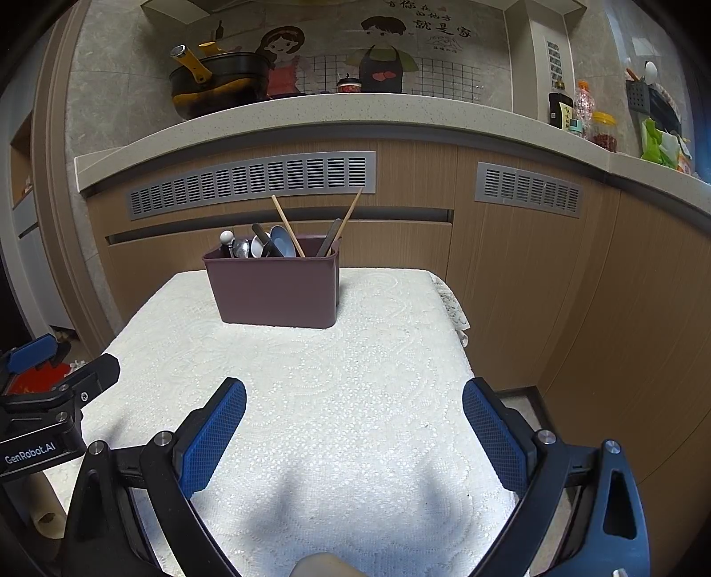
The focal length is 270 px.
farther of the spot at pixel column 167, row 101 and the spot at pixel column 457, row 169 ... the spot at pixel column 167, row 101
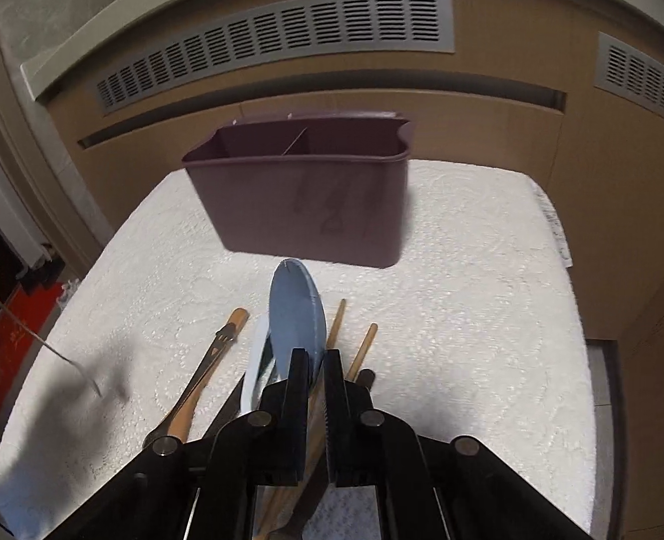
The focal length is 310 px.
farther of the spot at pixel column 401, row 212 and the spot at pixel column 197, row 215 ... the spot at pixel column 197, row 215
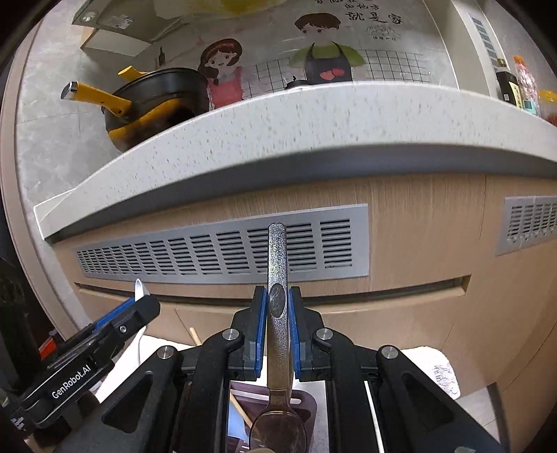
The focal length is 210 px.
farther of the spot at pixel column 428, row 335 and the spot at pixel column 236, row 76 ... the spot at pixel column 236, row 76
